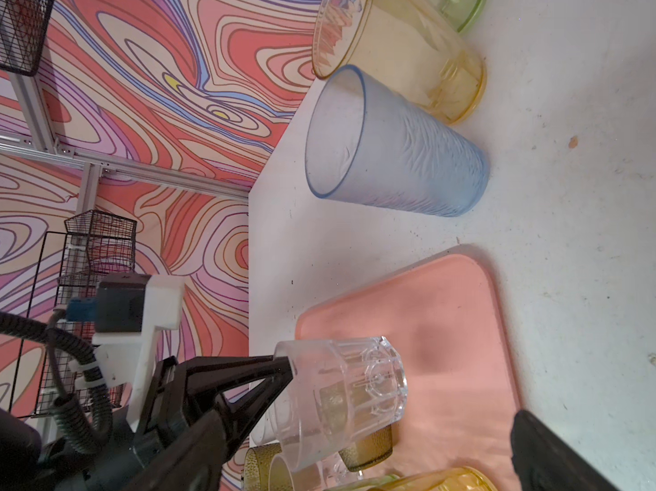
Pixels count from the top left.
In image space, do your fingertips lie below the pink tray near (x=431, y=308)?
Yes.
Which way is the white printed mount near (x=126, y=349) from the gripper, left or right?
left
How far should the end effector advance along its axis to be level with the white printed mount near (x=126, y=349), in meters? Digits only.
0.090
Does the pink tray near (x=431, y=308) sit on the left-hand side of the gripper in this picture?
No.
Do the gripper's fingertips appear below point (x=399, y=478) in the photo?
No.
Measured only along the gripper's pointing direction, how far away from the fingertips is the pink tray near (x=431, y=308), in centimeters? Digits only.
18.1
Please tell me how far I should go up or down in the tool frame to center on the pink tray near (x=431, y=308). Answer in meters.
down: 0.089
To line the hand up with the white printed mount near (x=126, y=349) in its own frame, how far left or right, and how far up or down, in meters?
left: 0.151, down: 0.052
